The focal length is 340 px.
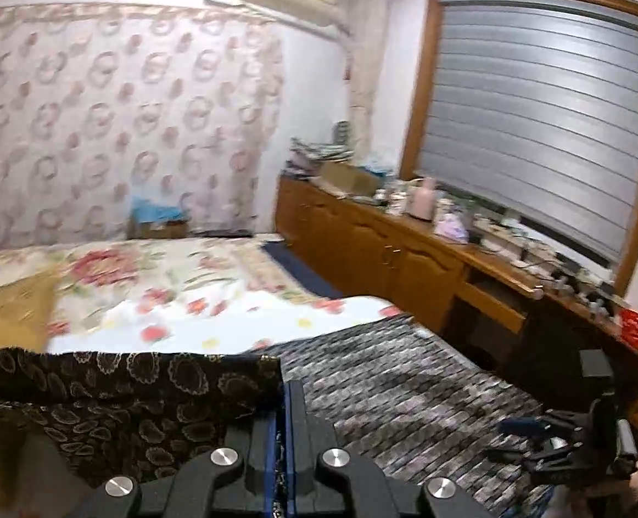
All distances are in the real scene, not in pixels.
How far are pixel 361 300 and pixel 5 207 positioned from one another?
1.96 m

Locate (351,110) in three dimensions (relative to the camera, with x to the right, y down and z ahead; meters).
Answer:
(0.235, -1.015, 2.158)

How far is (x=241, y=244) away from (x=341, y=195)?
2.230 feet

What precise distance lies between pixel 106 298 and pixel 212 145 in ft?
4.47

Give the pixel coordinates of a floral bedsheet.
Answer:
(179,291)

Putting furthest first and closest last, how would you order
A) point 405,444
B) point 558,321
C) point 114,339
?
point 558,321 > point 114,339 > point 405,444

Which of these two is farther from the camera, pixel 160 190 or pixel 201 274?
pixel 160 190

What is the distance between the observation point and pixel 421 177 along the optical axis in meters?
1.96

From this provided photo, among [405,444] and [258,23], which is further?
[258,23]

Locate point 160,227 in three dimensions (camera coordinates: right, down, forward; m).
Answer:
(-0.847, -0.189, 1.700)

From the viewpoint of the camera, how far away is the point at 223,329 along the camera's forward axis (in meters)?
0.40

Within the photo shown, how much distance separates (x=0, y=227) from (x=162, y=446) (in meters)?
2.09

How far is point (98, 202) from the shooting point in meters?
1.64

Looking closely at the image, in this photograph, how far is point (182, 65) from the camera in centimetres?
163.6

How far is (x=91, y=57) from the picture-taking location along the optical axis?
4.275 feet

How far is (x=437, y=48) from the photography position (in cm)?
173.9

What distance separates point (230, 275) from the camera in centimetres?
117.9

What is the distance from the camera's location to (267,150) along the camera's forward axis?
2.18m
